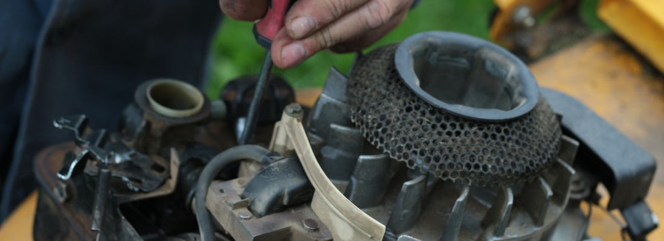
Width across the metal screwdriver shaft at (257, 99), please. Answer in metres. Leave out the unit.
0.006

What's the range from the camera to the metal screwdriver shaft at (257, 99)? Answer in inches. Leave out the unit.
21.0

